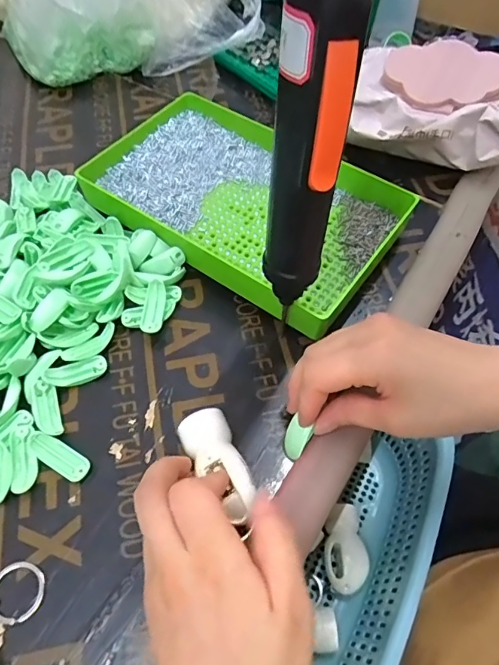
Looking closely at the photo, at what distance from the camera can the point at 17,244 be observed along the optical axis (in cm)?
35.3

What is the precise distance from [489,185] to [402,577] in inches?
13.31

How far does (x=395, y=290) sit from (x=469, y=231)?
90 millimetres

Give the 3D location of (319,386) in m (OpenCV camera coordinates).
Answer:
(0.039, 0.030, 0.257)

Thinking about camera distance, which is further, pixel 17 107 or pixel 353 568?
pixel 17 107

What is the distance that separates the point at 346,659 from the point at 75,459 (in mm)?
249

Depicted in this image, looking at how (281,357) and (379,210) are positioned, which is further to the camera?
(379,210)

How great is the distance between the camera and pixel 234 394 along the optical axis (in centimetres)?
32.0

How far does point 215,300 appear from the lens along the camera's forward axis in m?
0.36

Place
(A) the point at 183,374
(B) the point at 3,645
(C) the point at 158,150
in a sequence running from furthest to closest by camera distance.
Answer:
(C) the point at 158,150 → (A) the point at 183,374 → (B) the point at 3,645

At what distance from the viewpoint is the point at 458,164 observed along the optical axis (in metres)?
0.41

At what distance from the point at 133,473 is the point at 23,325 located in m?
0.12

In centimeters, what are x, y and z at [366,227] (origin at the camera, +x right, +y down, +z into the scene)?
(9.6, -8.6, 37.9)

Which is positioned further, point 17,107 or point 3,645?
point 17,107

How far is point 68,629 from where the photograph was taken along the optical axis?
24.8cm

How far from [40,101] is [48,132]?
5.8 cm

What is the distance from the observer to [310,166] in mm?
204

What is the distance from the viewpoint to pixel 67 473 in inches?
11.21

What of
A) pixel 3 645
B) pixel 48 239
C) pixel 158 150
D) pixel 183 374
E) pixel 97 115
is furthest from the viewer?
pixel 97 115

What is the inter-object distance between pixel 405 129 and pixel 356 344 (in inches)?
10.00

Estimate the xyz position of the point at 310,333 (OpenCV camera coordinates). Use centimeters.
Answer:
(4.4, 0.1, 33.0)

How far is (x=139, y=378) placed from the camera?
32.6 cm

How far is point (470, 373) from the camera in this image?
9.41 inches
